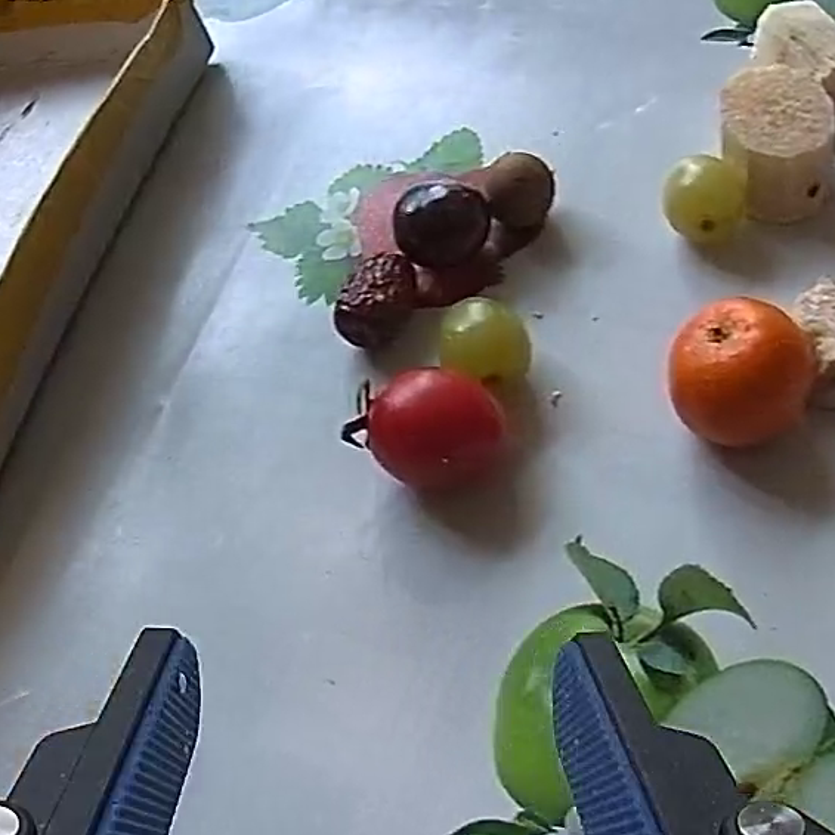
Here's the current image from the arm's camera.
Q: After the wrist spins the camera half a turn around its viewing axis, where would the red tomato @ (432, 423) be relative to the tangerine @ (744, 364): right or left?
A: Right.
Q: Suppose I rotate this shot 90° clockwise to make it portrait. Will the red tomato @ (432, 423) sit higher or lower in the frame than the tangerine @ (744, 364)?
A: Higher.
